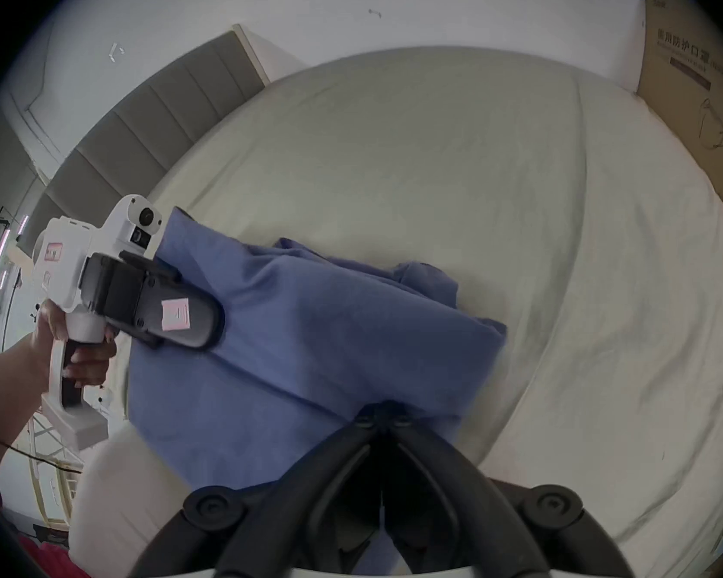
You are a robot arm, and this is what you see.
<question>What's the camera depth reading for point <479, 408>?</question>
<answer>approx. 10.3 cm</answer>
<question>Work out how far point <336, 131> is from the camera's viewpoint.</question>
<answer>approx. 27.3 cm</answer>
<question>How far into the scene is point <284, 298>, counting from the camera?</question>
<answer>approx. 12.7 cm</answer>
<question>How far off is point <553, 127> from whoever took this picture?</question>
<answer>approx. 18.5 cm</answer>
<question>Need depth of point <467, 114> from the camera.</question>
<answer>approx. 22.5 cm</answer>
<question>Depth reading at point <377, 423>?</question>
<answer>approx. 8.4 cm</answer>
